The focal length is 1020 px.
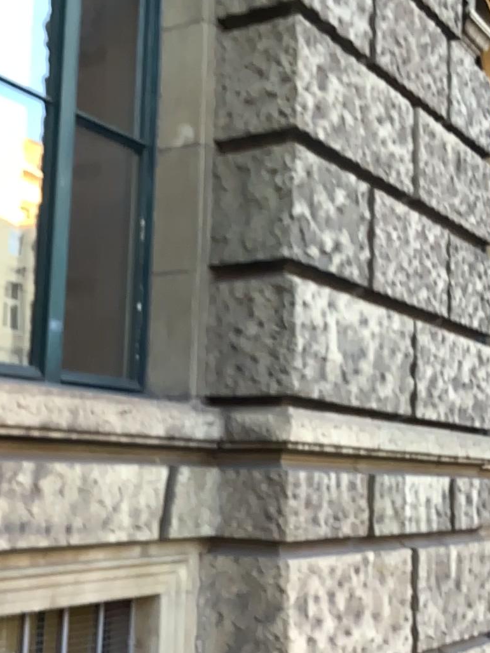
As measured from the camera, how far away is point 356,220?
13.8 feet

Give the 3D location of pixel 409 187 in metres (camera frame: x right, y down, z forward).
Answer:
(0.75, -0.64, 4.67)

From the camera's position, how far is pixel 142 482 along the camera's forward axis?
3.39 metres

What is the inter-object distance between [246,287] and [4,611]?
1.44 meters

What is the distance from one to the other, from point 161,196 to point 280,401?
93cm

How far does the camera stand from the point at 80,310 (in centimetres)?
380

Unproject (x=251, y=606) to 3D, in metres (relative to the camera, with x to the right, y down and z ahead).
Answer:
(0.02, 0.98, 3.60)

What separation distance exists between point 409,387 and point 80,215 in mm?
1641

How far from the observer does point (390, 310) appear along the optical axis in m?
4.39

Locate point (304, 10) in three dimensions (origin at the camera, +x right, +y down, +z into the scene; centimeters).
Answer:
(24, -125, 403)

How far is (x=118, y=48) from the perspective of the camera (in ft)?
14.8

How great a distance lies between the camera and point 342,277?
13.3 feet

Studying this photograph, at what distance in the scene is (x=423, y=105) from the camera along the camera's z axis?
489cm

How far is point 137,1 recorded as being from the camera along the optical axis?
4670 mm

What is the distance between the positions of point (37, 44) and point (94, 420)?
1.42 m

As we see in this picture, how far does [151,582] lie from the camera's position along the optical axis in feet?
11.4
